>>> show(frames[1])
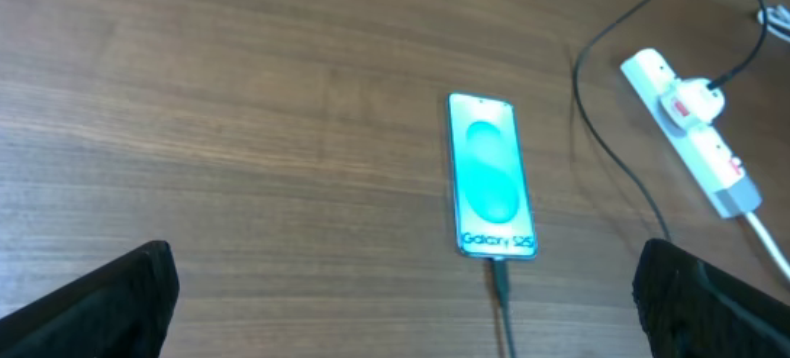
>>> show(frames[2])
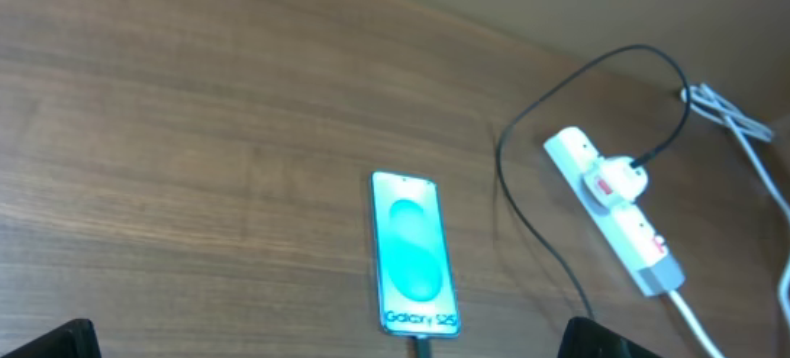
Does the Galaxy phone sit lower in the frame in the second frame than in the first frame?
yes
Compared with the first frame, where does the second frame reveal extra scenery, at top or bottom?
top
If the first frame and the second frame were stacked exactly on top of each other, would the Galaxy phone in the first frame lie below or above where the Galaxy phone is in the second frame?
above
